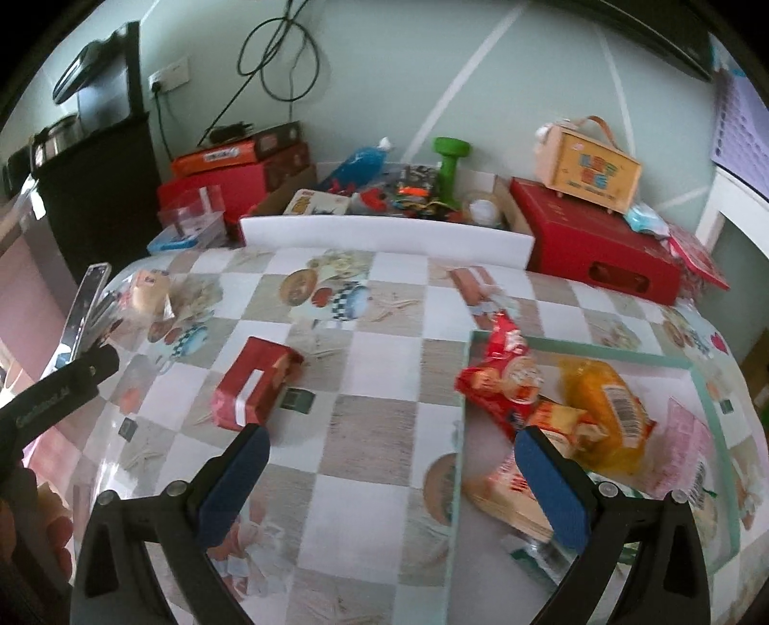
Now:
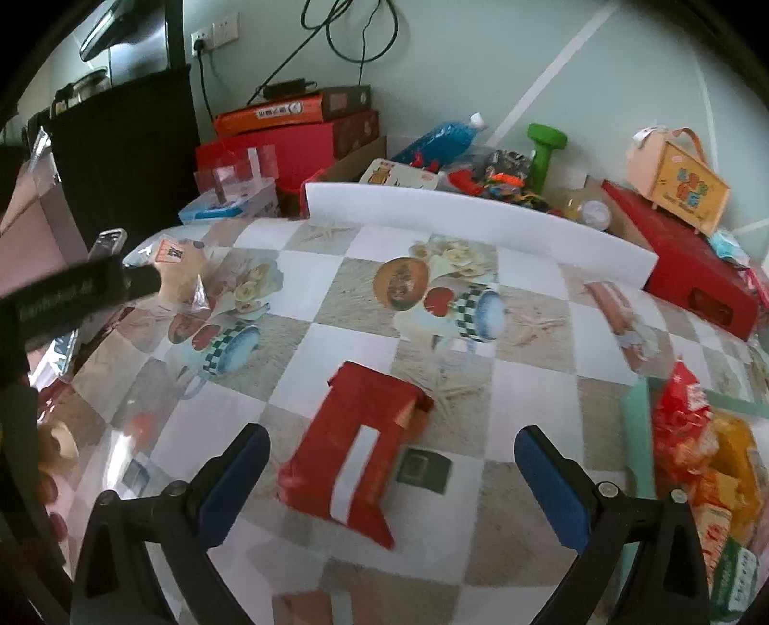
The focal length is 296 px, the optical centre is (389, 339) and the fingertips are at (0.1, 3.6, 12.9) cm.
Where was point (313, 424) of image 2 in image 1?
[228, 372]
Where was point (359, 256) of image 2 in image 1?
[273, 272]
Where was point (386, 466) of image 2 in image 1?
[266, 390]
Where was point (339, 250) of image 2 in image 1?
[261, 268]
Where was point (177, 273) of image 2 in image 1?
[151, 294]
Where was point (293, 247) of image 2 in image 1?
[230, 270]
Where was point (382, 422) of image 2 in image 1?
[266, 366]
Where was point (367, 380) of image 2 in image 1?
[261, 345]
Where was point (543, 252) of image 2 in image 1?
[420, 250]
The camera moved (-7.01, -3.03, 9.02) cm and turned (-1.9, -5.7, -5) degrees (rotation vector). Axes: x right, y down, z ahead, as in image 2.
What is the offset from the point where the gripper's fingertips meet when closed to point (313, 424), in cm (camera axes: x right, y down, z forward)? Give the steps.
Same point in image 1: (228, 372)
Lens distortion: large, but it mostly cancels out here
With the camera's turn undone = (228, 372) rotated by (1.9, 5.7, 5) degrees = (263, 349)
Parallax in y = 349 - 424 = -75 px
Pixels from centre = 349 - 339 = 10 px
Depth = (focal length × move down - pixels from centre × move ahead) / parallax = (296 × (-3.03) - 10 × 9.02) / (-75) = (-896.88 - 90.2) / (-75) = -987.08 / (-75) = 13.2 cm
Right of the camera ≈ -3.6 cm
Down from the camera ≈ 4.0 cm
Offset = (right, down, depth) - fingertips = (-3.6, 4.0, 13.2) - (0.1, 3.6, 12.9) = (-3.7, 0.4, 0.3) cm
Would the fingertips close on that exact spot? maybe
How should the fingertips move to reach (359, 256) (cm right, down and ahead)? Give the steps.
Same point in image 1: (273, 272)
Lens distortion: too large to triangulate
Depth ≈ 23.5 cm
Right of the camera ≈ -2.4 cm
Down from the camera ≈ -6.8 cm
Offset = (right, down, depth) - fingertips = (-2.4, -6.8, 23.5) - (0.1, 3.6, 12.9) = (-2.5, -10.4, 10.6) cm
Would the fingertips close on that exact spot? no
